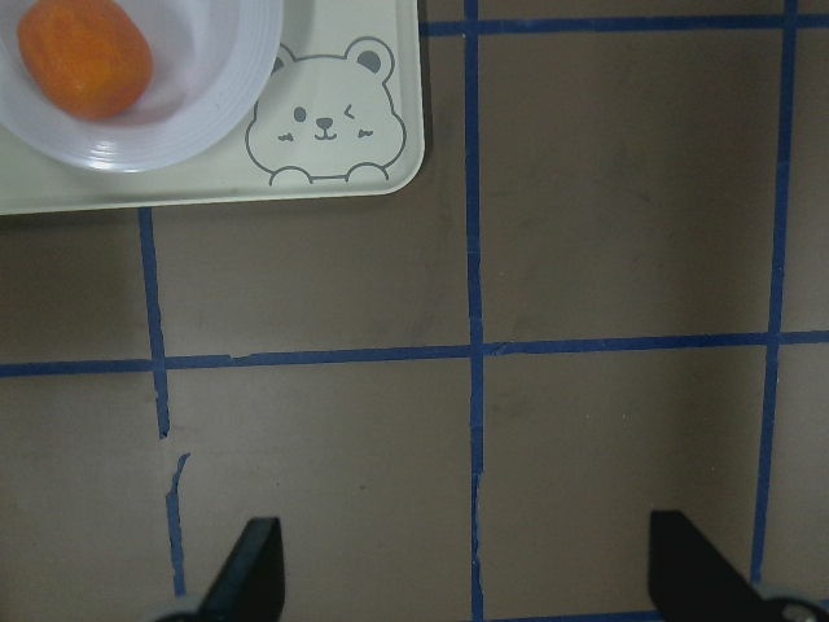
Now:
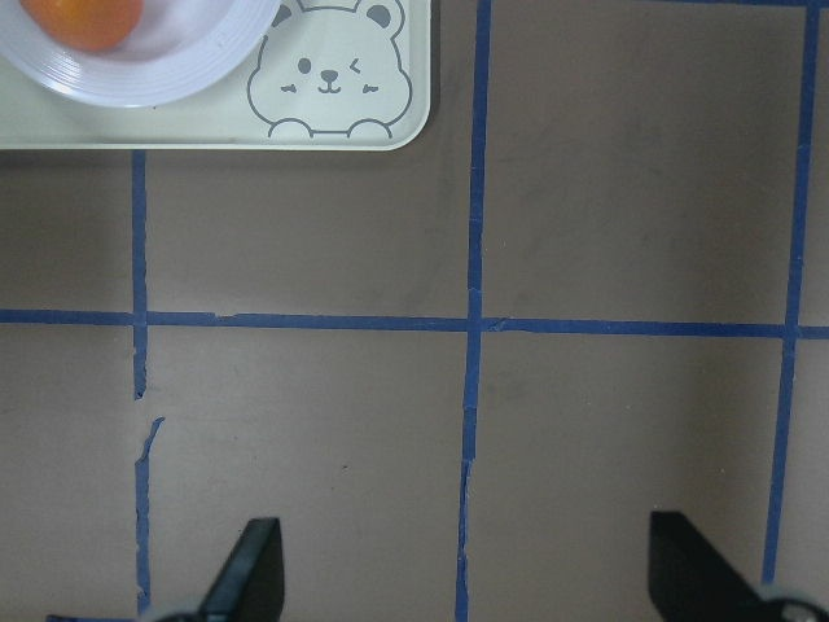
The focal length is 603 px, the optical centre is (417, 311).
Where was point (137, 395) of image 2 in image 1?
[163, 435]
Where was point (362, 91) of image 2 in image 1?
[357, 136]
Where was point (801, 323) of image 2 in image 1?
[783, 329]
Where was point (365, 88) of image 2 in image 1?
[361, 133]
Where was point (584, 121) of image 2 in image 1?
[573, 152]
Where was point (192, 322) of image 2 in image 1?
[209, 364]
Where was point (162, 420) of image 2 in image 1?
[188, 456]
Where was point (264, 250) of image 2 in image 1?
[273, 293]
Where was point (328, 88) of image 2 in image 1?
[324, 135]
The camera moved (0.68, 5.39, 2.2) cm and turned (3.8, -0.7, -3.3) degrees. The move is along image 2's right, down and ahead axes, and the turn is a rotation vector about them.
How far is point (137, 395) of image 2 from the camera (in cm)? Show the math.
Match in image 1: (163, 435)
Lens distortion: small
Corrected for the turn = (163, 435) rotated by (-3.8, 0.7, 3.3) degrees = (160, 462)
Disparity in y = 462 - 395 = 67 px
Pixels from centre = 462 - 311 = 151 px
Depth = (focal length · move down - pixels from centre · move ahead) / disparity = (603 · 5.39 - 151 · 2.2) / 67 = (3250.17 - 332.2) / 67 = 2917.97 / 67 = 43.6 cm
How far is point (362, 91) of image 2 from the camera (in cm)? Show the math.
Match in image 1: (357, 136)
Lens distortion: small
Corrected for the turn = (357, 136) rotated by (-3.8, 0.7, 3.3) degrees = (374, 176)
Disparity in y = 176 - 91 = 85 px
Pixels from centre = 176 - 311 = -135 px
Depth = (focal length · move down - pixels from centre · move ahead) / disparity = (603 · 5.39 - (-135) · 2.2) / 85 = (3250.17 - (-297)) / 85 = 3547.17 / 85 = 41.7 cm
